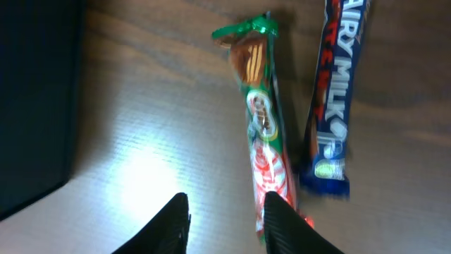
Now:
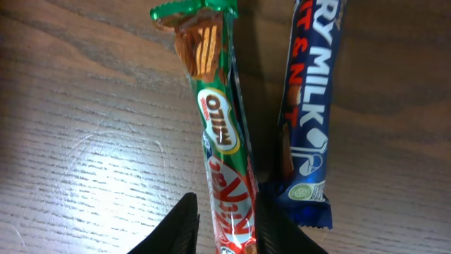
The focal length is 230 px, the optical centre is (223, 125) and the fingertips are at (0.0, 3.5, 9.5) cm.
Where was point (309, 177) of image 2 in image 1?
[331, 160]
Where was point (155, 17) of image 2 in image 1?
[215, 38]
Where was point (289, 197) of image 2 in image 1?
[315, 175]
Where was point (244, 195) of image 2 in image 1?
[280, 171]
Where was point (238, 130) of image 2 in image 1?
[276, 123]
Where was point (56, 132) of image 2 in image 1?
[136, 122]
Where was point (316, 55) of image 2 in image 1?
[339, 65]
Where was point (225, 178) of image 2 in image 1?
[266, 159]
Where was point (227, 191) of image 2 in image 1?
[267, 168]
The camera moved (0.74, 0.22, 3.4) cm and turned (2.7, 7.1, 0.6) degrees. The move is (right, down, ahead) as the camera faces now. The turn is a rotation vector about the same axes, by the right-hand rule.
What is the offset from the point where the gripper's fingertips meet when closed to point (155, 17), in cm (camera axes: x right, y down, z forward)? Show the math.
In image 1: (215, 38)
Lens distortion: small
Without the rotation = (215, 38) rotated by (-2.7, -7.1, -0.6) degrees = (186, 49)
Parallax in y = 49 - 17 = 32 px
Pixels from centre = 49 - 125 = -76 px
Depth = (focal length * move down - pixels from centre * move ahead) / parallax = (230 * 0.22 - (-76) * 3.4) / 32 = (50.6 - (-258.4)) / 32 = 309 / 32 = 9.7 cm
Right of the camera = (x - centre x) * depth / focal length = (155 - 223) * 9.7 / 230 = -2.9 cm
Down from the camera = (y - centre y) * depth / focal length = (17 - 125) * 9.7 / 230 = -4.6 cm
Offset = (right, down, depth) - fingertips = (-2.9, -4.6, 9.7) - (0.0, 3.5, 9.5) = (-2.9, -8.1, 0.2) cm
Between the fingers? no
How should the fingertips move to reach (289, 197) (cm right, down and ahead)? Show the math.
In image 1: (315, 175)
Lens distortion: small
Without the rotation = (315, 175) rotated by (-2.7, -7.1, -0.6) degrees = (285, 183)
Parallax in y = 183 - 197 = -14 px
Pixels from centre = 183 - 125 = 58 px
Depth = (focal length * move down - pixels from centre * move ahead) / parallax = (230 * 0.22 - 58 * 3.4) / (-14) = (50.6 - 197.2) / (-14) = -146.6 / (-14) = 10.5 cm
Right of the camera = (x - centre x) * depth / focal length = (289 - 223) * 10.5 / 230 = 3.0 cm
Down from the camera = (y - centre y) * depth / focal length = (197 - 125) * 10.5 / 230 = 3.3 cm
Offset = (right, down, depth) - fingertips = (3.0, 3.3, 10.5) - (0.0, 3.5, 9.5) = (3.0, -0.2, 1.0) cm
Between the fingers? maybe
